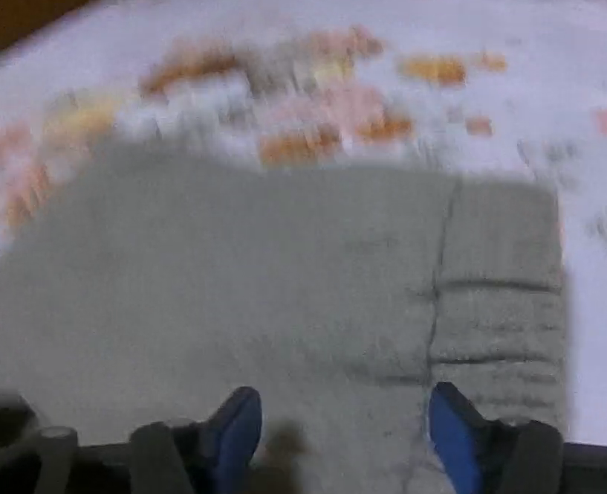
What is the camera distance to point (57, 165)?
458 millimetres

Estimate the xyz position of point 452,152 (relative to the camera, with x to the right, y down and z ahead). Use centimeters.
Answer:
(10.3, -6.6, 37.3)

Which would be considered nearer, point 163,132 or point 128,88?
point 163,132

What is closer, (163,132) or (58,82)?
(163,132)

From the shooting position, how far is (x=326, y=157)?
385mm

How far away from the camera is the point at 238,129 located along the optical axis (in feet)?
1.47

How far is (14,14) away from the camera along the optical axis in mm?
2107

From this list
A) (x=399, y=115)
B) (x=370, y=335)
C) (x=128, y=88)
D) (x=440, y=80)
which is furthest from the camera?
(x=128, y=88)

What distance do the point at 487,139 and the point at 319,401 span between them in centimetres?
28.6

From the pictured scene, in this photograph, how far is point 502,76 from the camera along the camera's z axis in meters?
0.48

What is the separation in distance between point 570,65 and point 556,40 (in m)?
0.09

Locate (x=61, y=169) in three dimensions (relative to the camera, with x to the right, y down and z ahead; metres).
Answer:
(-0.213, -0.069, 0.450)

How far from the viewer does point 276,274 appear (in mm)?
208

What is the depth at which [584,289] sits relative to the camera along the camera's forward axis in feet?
0.83

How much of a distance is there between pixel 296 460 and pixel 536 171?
10.64 inches

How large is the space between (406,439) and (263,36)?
63.5 centimetres

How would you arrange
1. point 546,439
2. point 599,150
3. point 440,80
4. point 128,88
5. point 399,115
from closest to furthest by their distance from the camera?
1. point 546,439
2. point 599,150
3. point 399,115
4. point 440,80
5. point 128,88

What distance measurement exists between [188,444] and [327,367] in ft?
0.26

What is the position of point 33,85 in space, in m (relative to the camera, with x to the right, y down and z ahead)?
(-0.388, -0.230, 0.698)

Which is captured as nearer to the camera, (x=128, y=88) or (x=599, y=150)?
(x=599, y=150)

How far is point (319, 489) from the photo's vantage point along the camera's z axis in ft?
0.47

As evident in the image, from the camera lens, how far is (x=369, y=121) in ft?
1.41

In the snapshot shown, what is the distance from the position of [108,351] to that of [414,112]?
0.32 m
